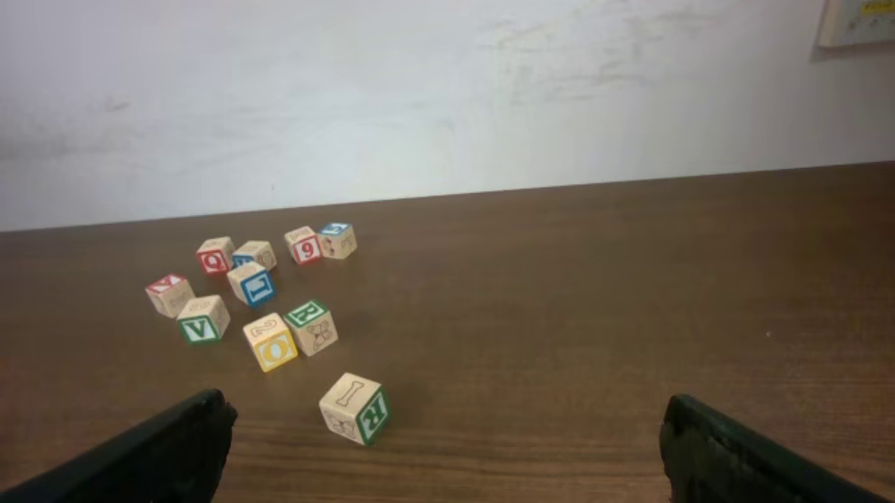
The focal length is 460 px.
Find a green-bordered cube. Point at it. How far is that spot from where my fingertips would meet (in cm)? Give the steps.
Where the fingertips would meet: pixel (442, 416), depth ≈ 9.5 cm
Green-bordered cube: pixel (355, 407), depth ≈ 28.2 cm
Forward = object depth - fingertip depth = 28.2 - 9.5 = 18.7 cm
Right of the fingertips ≈ -5.4 cm
Down from the fingertips ≈ 6.3 cm
Straight-line distance = sqrt(forward^2 + right^2 + down^2) = sqrt(18.7^2 + (-5.4)^2 + 6.3^2) = 20.5 cm
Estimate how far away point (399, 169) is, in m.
0.625
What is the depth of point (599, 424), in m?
0.285
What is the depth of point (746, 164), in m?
0.573
